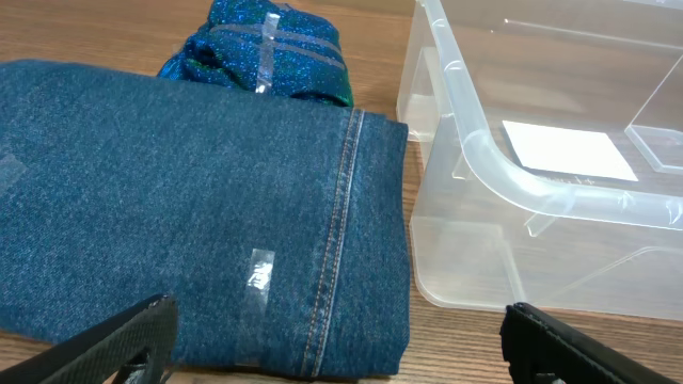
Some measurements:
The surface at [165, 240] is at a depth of 17.5 cm.
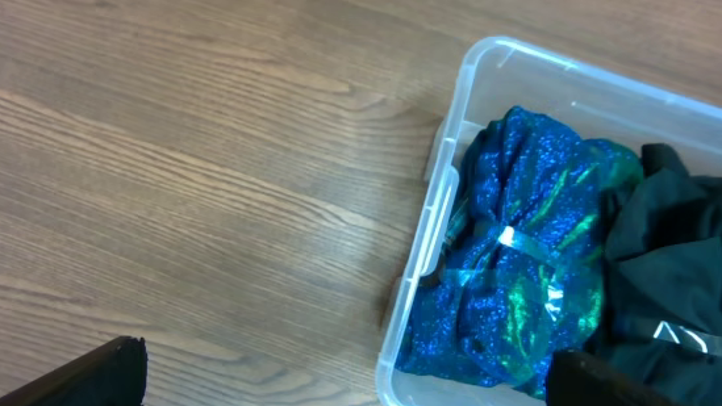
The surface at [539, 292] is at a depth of 31.4 cm.
